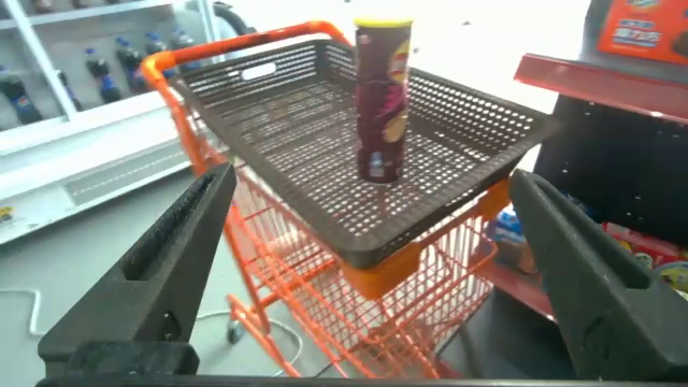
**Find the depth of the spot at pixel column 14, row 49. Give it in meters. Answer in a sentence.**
The estimated depth of the spot at pixel column 14, row 49 from the camera is 0.977 m.

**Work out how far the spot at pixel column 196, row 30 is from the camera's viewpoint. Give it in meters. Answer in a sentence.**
The spot at pixel column 196, row 30 lies at roughly 1.269 m from the camera.

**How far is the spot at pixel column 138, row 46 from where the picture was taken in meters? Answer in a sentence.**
The camera is separated from the spot at pixel column 138, row 46 by 1.176 m.

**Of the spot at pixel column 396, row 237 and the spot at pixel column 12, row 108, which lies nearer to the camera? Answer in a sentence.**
Of the spot at pixel column 396, row 237 and the spot at pixel column 12, row 108, the camera is closer to the spot at pixel column 396, row 237.

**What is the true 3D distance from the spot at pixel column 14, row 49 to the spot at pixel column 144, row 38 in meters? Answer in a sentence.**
Measured in 3D, the distance from the spot at pixel column 14, row 49 to the spot at pixel column 144, row 38 is 0.348 m.

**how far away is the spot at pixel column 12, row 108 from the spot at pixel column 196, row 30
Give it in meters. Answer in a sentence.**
Going straight from the spot at pixel column 196, row 30 to the spot at pixel column 12, row 108 covers 0.613 m.

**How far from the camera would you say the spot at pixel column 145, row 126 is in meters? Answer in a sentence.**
Looking through the camera, the spot at pixel column 145, row 126 is about 1.173 m away.

